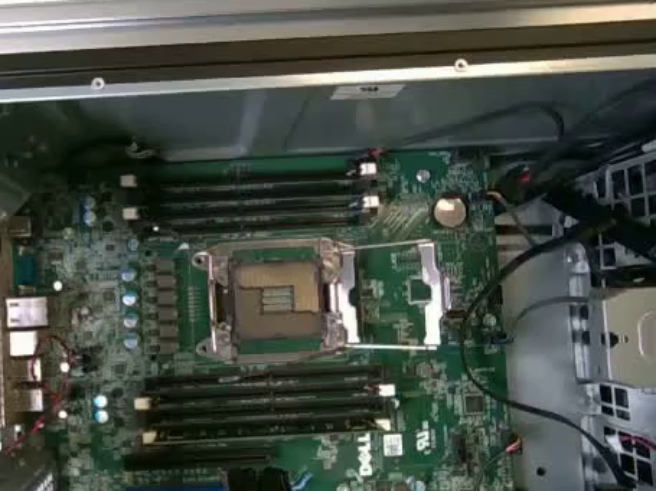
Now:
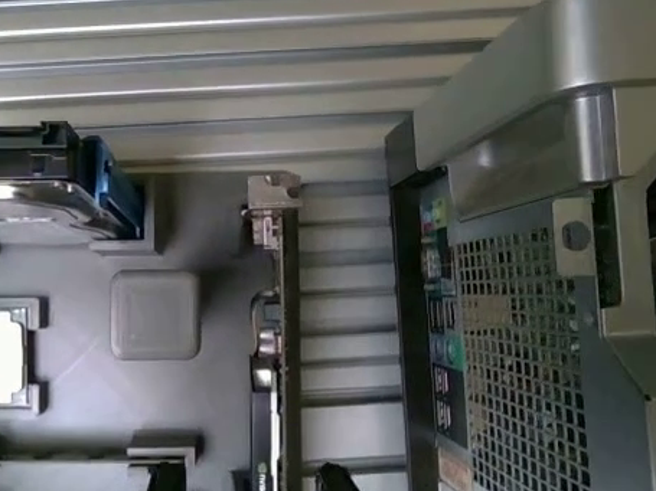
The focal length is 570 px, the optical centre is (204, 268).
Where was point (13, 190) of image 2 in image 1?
out of view
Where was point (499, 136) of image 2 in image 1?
out of view
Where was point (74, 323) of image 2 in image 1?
out of view
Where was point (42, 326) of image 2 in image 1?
out of view
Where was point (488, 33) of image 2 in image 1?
hidden
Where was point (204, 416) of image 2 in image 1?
out of view
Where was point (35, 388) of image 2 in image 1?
out of view
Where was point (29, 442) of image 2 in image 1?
out of view
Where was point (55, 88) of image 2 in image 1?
out of view
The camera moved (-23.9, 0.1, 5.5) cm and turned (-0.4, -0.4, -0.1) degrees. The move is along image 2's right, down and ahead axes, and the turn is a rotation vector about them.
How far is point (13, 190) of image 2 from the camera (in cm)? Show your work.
Match in image 1: out of view, so can't triangulate
Depth ≈ 17.9 cm
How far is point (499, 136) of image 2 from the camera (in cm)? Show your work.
Match in image 1: out of view, so can't triangulate
Depth ≈ 20.7 cm
